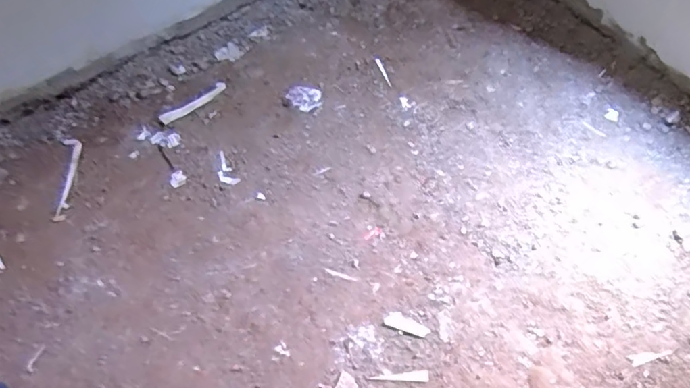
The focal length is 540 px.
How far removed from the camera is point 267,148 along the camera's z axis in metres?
1.626

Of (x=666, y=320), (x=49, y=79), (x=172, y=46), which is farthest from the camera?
(x=172, y=46)

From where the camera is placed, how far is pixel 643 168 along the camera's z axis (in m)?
1.569

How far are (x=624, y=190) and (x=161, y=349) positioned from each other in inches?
53.28

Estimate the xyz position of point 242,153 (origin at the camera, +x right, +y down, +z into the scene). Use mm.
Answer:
(-295, -117, 1599)

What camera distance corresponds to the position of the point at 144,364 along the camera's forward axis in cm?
137.2

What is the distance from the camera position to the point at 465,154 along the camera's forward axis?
1.629m

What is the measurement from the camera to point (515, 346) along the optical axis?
133.0cm

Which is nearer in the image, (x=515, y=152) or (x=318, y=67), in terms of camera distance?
(x=515, y=152)

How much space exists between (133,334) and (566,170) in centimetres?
128.8

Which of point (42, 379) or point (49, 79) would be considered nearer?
point (42, 379)

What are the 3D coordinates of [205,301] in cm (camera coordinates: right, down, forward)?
(-36.1, 28.2, 143.7)

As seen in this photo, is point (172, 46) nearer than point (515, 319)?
No

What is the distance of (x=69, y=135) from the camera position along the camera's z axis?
64.76 inches

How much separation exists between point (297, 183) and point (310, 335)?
450 millimetres

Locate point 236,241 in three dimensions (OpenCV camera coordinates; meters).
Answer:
(-0.297, 0.131, 1.514)

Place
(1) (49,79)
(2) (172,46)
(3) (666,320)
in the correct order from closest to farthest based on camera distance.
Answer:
(3) (666,320)
(1) (49,79)
(2) (172,46)

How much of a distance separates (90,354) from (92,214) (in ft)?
1.245

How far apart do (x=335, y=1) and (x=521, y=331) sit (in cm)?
131.8

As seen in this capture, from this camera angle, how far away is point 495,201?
154.9 centimetres

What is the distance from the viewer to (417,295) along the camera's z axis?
139.9cm

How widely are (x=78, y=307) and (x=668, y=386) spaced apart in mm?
1494

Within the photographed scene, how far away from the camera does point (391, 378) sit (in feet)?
4.282
